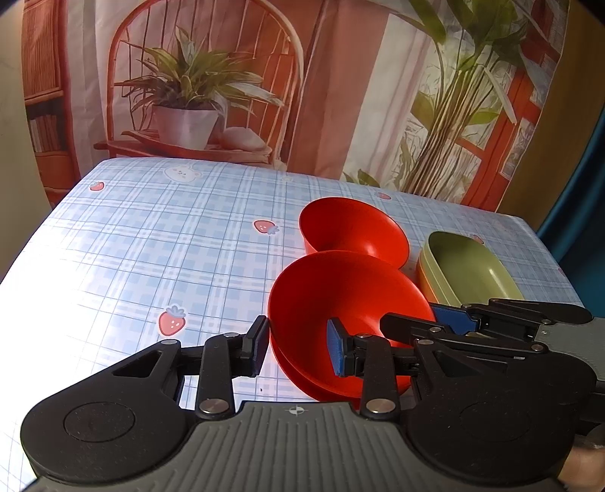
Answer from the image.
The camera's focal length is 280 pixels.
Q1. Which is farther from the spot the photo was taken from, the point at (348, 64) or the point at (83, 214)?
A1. the point at (348, 64)

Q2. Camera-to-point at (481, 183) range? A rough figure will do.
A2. approximately 49cm

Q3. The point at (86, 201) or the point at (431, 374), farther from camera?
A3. the point at (86, 201)

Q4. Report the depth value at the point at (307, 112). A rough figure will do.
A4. approximately 44cm

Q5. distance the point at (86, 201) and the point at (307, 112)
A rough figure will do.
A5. approximately 37cm

